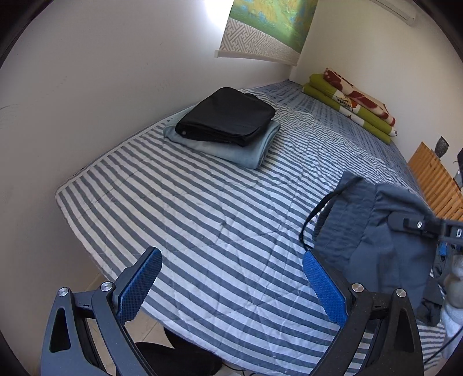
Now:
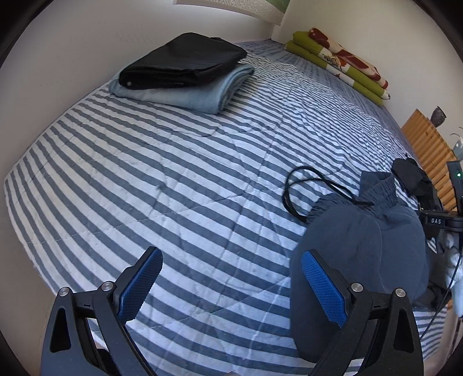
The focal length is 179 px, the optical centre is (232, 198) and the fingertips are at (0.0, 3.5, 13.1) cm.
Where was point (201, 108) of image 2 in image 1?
[244, 164]
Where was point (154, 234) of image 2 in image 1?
[220, 254]
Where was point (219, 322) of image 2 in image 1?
[262, 312]
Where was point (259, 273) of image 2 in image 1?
[287, 281]
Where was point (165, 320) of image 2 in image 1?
[227, 311]
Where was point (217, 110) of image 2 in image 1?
[256, 166]
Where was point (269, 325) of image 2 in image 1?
[292, 315]
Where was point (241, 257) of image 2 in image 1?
[276, 271]
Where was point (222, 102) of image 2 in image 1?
[260, 161]
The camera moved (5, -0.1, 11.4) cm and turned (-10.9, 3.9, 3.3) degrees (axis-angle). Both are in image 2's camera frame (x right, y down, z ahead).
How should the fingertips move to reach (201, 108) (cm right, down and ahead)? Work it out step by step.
Same point in image 1: (244, 164)
Lens distortion: too large to triangulate
Depth by eye ≈ 29.5 cm
Right of the camera ≈ -5.7 cm
Down from the camera ≈ -16.5 cm
Offset = (right, down, depth) − fingertips = (-5.7, -16.5, 29.5) − (0.0, 3.5, 13.1) = (-5.7, -20.0, 16.4) cm
Between the fingers? no
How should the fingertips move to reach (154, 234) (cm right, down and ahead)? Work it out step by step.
Same point in image 1: (220, 254)
Lens distortion: too large to triangulate
Depth by eye ≈ 18.1 cm
Right of the camera ≈ -8.5 cm
Down from the camera ≈ 3.9 cm
Offset = (right, down, depth) − fingertips = (-8.5, 3.9, 18.1) − (0.0, 3.5, 13.1) = (-8.5, 0.4, 5.0) cm
Between the fingers? no
